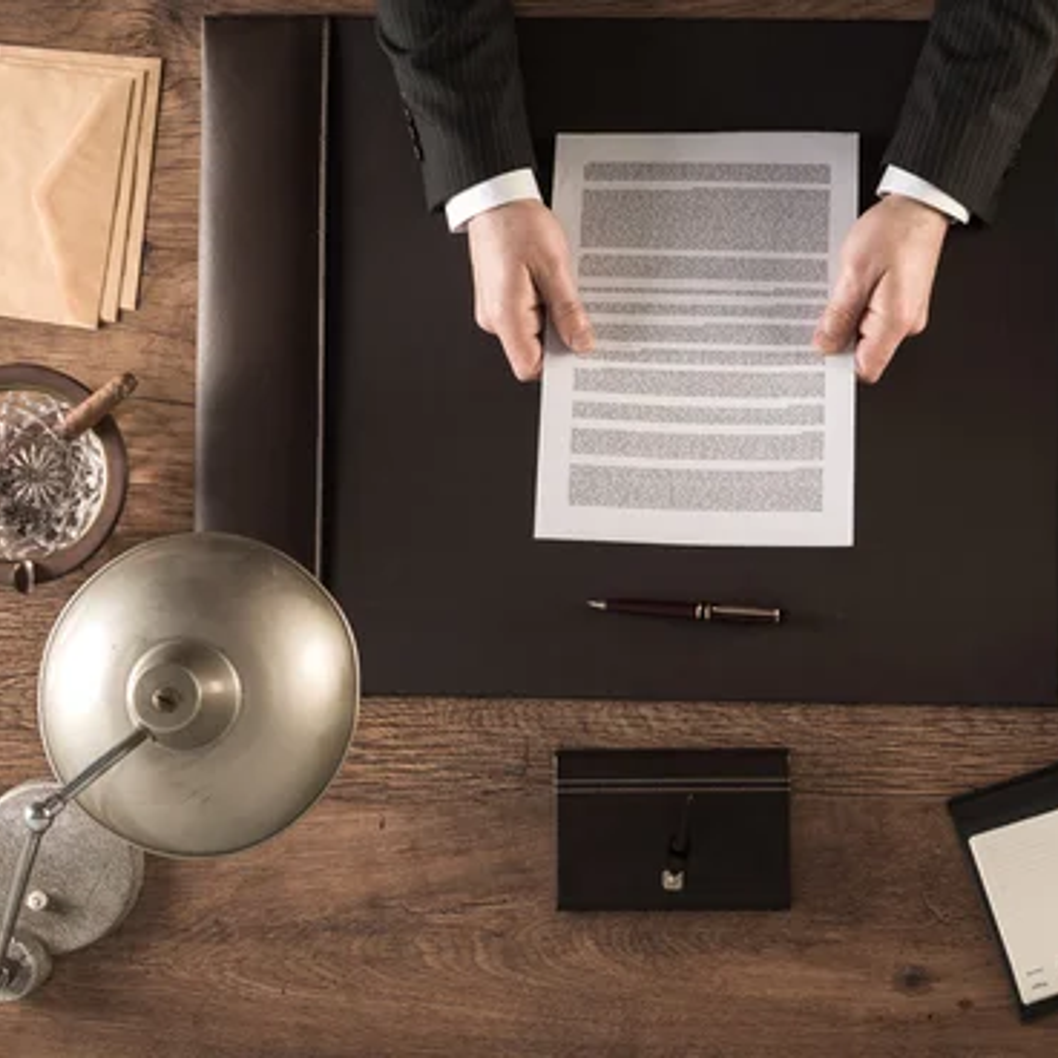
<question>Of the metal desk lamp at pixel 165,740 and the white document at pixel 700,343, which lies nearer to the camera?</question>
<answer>Pretty sure it's the metal desk lamp.</answer>
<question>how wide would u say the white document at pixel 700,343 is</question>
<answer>Roughly 0.22 m.</answer>
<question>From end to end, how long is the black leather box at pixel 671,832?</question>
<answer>Somewhere around 0.17 m.</answer>
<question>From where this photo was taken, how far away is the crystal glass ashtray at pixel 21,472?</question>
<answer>Estimated at 1.69 m.</answer>
